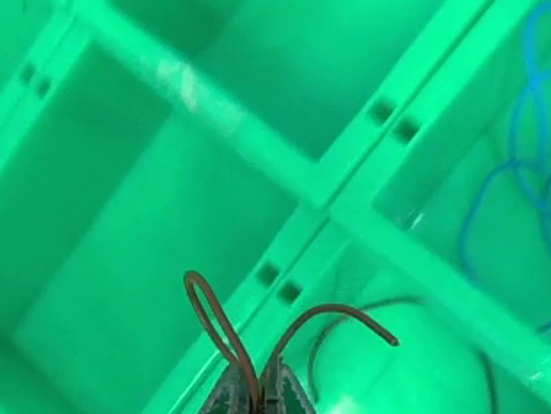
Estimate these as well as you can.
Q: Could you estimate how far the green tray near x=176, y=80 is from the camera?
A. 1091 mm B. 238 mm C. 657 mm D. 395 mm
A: B. 238 mm
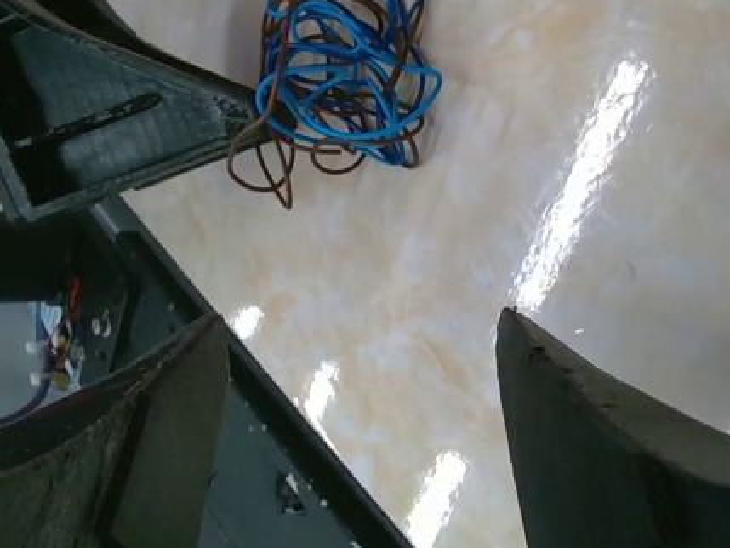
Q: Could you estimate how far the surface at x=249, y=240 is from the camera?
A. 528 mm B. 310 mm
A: B. 310 mm
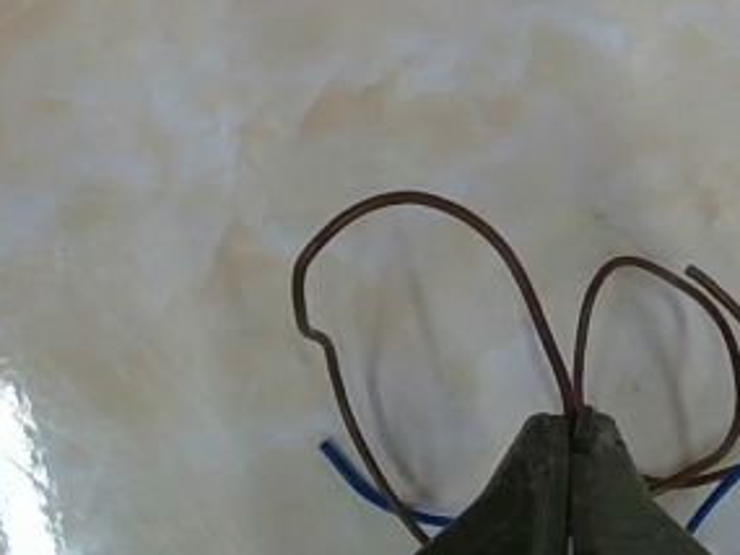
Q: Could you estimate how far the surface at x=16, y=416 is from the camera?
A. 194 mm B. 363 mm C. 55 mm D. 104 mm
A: A. 194 mm
